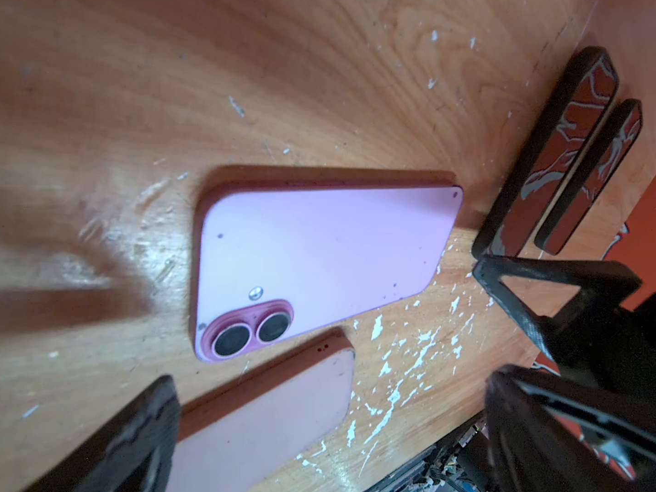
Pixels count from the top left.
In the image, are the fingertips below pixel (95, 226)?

yes

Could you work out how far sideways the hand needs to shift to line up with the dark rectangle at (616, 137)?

10.6 inches right

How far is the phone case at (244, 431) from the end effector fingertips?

3.4 inches

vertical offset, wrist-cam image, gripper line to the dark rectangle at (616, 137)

0.8 inches up

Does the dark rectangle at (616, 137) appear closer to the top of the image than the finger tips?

yes

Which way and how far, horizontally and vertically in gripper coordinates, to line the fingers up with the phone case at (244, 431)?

1.5 inches left, then 2.7 inches down

